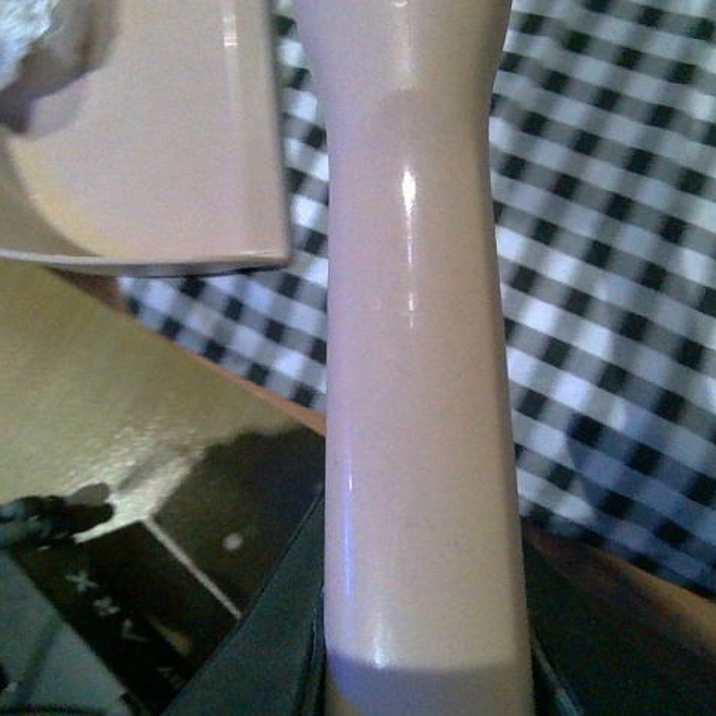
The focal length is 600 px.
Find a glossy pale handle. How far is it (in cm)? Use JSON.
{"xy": [425, 607], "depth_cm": 6.5}
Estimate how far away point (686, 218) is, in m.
0.22
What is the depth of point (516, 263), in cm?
22.8
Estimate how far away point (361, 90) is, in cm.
8.4
